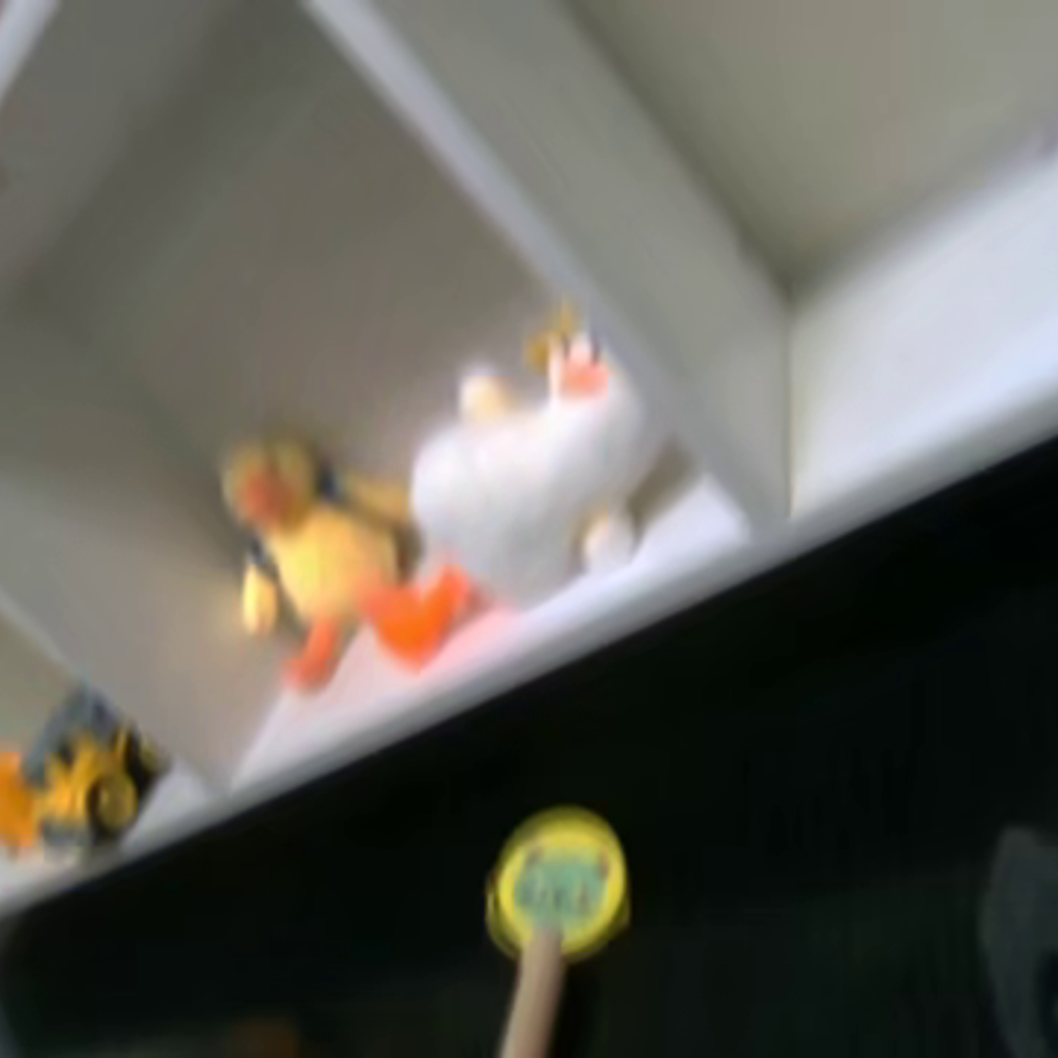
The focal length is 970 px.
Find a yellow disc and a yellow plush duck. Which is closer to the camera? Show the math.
Yellow disc: pixel (559, 880), depth ≈ 36.6 cm
Yellow plush duck: pixel (324, 518), depth ≈ 50.8 cm
Comparison: 36.6 < 50.8
Answer: yellow disc
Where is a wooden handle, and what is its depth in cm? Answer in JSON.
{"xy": [542, 965], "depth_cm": 34.0}
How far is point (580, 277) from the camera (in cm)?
27.2
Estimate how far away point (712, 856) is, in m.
0.35
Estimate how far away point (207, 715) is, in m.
0.49
